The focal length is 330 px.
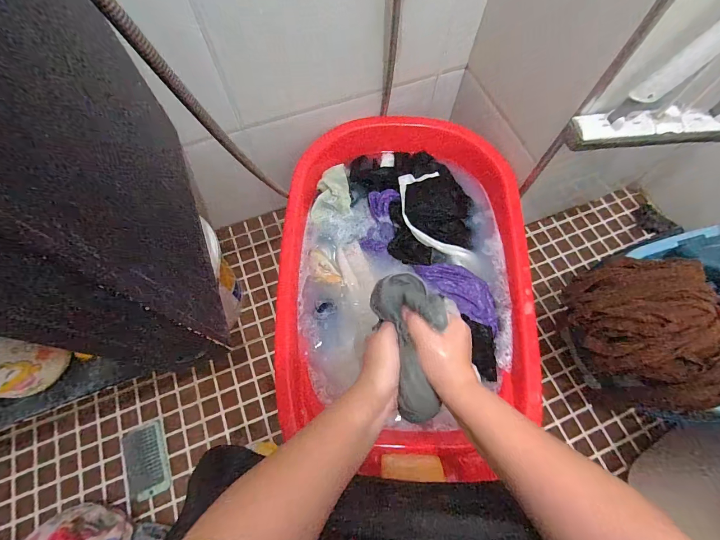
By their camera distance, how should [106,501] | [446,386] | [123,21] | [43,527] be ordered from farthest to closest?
[106,501]
[43,527]
[446,386]
[123,21]

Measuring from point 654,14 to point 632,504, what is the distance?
1.766 feet

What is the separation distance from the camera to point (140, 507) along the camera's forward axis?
2.225 ft

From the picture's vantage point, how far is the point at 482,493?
1.216 ft

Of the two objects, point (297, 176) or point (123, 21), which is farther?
point (297, 176)

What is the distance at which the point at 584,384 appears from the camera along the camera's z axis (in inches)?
30.14

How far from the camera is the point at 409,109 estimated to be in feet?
2.640

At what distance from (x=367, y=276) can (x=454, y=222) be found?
226mm

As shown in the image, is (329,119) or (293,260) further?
(329,119)

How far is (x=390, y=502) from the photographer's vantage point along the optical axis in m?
0.368

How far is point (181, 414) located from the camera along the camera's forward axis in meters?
0.746

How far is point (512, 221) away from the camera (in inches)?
27.32

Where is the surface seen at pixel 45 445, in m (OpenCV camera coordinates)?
(-0.694, 0.388, 0.733)

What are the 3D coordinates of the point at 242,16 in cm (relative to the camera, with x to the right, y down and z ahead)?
(-24.5, -52.8, 69.3)

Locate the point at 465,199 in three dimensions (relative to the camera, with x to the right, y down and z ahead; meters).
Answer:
(0.240, -0.160, 0.755)

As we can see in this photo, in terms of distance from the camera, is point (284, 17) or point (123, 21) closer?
point (123, 21)

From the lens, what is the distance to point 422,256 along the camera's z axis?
683 mm

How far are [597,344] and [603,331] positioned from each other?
26mm

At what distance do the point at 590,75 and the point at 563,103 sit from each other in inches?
2.42

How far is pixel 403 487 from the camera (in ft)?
1.239

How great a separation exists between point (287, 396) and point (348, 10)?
0.846 m

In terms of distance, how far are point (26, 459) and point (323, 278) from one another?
0.755 metres

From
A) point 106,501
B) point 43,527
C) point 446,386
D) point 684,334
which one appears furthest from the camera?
point 106,501
